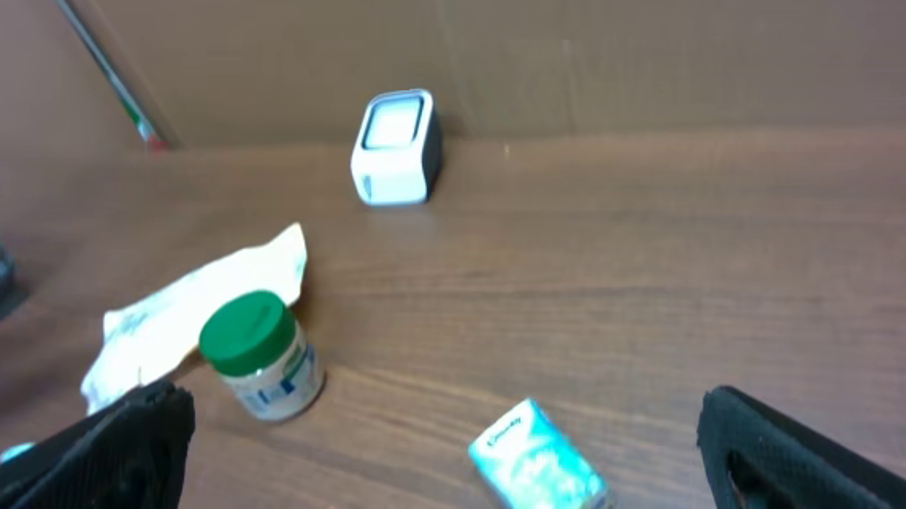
Question: If the green-lidded jar were exchanged with the teal packet located at (x=535, y=470), would the green-lidded jar have to travel rightward in the camera's view?
Answer: Yes.

Question: Nudge the green-lidded jar a little leftward in the picture: are the teal packet located at (x=535, y=470) and the green-lidded jar then further apart or closer together?
Answer: Further apart.

